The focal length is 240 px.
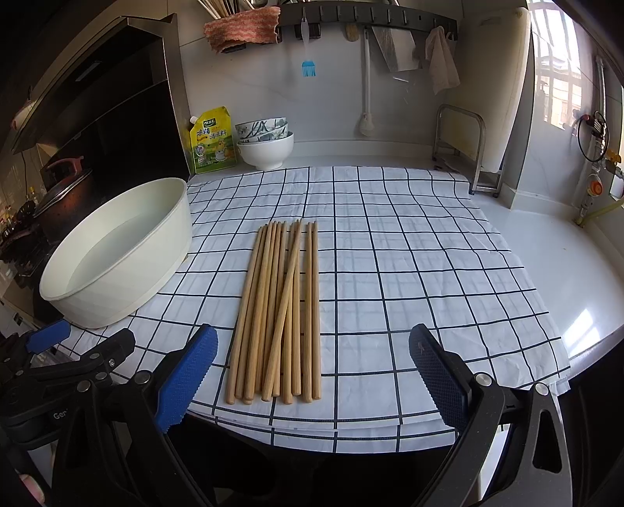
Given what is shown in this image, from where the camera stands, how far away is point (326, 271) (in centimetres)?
26.6

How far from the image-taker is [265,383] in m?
0.163

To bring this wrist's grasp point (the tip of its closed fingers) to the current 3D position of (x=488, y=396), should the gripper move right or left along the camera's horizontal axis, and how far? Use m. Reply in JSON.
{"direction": "right", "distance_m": 0.055}

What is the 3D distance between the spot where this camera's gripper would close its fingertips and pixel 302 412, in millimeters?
76

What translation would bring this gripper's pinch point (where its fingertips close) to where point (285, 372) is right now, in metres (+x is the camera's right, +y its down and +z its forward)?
(-0.023, 0.047, 0.046)

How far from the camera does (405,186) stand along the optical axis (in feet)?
1.332

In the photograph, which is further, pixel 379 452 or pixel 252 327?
pixel 252 327

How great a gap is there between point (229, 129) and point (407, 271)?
565 millimetres

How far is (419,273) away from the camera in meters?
0.251

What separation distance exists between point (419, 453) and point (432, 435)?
17mm

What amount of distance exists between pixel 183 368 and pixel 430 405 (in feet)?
0.556

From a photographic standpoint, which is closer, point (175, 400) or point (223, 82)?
point (175, 400)

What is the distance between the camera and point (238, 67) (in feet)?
1.413

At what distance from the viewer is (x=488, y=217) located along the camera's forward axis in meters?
0.336

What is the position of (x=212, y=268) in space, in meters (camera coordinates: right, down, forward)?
(-0.125, 0.002, 0.280)

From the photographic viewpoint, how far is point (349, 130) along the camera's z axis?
0.544m

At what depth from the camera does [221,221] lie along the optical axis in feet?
1.188

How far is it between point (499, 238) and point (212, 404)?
41.8 cm

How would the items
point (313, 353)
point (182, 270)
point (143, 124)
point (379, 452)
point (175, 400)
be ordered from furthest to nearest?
point (143, 124) → point (182, 270) → point (313, 353) → point (379, 452) → point (175, 400)

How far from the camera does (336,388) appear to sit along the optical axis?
6.59 inches

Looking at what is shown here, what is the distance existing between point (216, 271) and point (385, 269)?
0.199 meters

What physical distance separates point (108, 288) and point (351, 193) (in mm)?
384

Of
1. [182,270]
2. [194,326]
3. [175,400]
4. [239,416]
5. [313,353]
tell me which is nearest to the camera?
[175,400]

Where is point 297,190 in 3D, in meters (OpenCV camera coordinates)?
(-0.028, -0.139, 0.422)

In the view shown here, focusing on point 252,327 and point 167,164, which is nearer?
point 252,327

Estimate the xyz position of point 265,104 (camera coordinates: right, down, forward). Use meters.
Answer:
(-0.122, -0.413, 0.505)

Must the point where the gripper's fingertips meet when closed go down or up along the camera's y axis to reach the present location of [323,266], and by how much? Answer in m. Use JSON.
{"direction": "up", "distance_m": 0.036}
